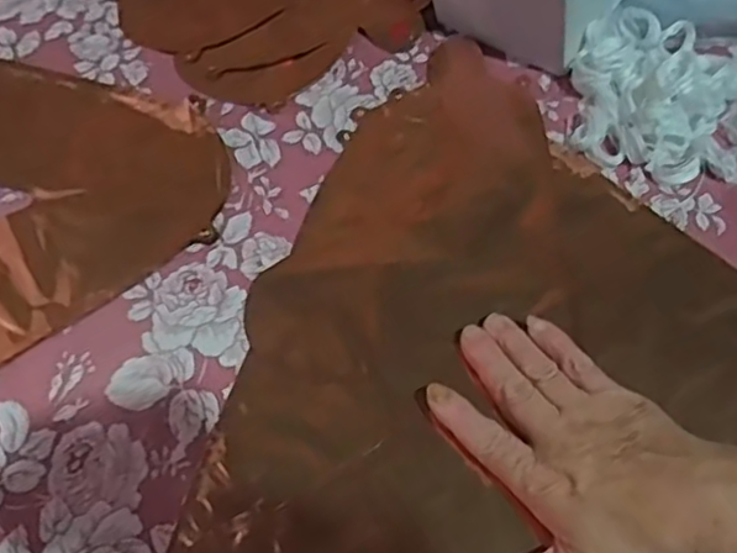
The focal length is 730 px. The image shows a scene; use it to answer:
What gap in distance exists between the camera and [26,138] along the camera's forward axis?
1.815 ft

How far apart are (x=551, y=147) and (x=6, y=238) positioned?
14.35 inches

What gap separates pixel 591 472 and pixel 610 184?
0.214m

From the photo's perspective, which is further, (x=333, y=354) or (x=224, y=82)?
(x=224, y=82)

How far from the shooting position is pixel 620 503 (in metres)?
0.318

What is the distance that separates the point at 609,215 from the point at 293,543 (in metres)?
0.276

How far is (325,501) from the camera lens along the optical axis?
0.379 meters

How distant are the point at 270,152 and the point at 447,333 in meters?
0.190

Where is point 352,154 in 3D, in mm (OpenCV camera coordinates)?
(-9, -81, 510)

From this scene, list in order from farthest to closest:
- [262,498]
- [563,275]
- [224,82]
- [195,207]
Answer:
[224,82]
[195,207]
[563,275]
[262,498]

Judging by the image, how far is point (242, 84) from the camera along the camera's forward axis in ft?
1.846

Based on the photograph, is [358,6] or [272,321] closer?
[272,321]

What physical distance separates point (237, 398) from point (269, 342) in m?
0.038

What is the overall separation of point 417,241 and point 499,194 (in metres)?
0.060

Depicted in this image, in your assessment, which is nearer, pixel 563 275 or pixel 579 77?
pixel 563 275

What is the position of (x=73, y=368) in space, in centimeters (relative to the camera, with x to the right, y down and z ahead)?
(-17.1, 5.6, 44.6)

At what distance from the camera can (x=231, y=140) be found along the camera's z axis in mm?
532

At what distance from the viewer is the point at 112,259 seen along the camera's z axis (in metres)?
0.485

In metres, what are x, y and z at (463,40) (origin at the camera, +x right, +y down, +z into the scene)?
(0.073, -0.175, 0.557)

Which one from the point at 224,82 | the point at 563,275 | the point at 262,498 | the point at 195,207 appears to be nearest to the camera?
the point at 262,498

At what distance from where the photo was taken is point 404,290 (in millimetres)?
441

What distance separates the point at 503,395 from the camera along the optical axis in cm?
38.2

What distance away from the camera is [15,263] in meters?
0.496
